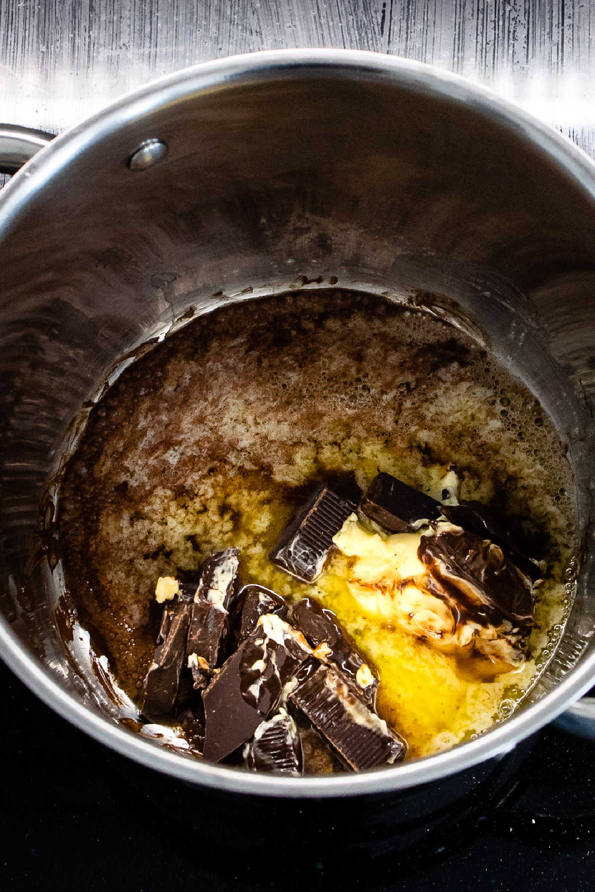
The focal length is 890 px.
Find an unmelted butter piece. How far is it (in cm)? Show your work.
Location: (379, 554)
Opposite edges: (332, 537), (426, 571)
Span in pixels = √((426 − 332)² + (571 − 537)²) = 100 px
Actual span ≈ 3.2 cm
Depth = focal length × actual span ÷ span in pixels = 890 × 3.2 ÷ 100 = 28.5 cm
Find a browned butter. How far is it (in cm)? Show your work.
Location: (294, 436)
Opposite edges: (73, 458), (572, 500)
Span in pixels = √((572 − 73)² + (500 − 458)²) = 501 px
Actual span ≈ 17.1 cm
Depth = focal length × actual span ÷ span in pixels = 890 × 17.1 ÷ 501 = 30.4 cm
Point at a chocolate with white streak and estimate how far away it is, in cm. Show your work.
Location: (251, 685)
Opposite edges: (204, 756), (288, 624)
Span in pixels = √((288 − 204)² + (756 − 624)²) = 156 px
Actual span ≈ 4.7 cm
Depth = focal length × actual span ÷ span in pixels = 890 × 4.7 ÷ 156 = 26.8 cm
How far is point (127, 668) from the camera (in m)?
0.286
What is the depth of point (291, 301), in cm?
31.8
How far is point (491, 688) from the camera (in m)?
0.280
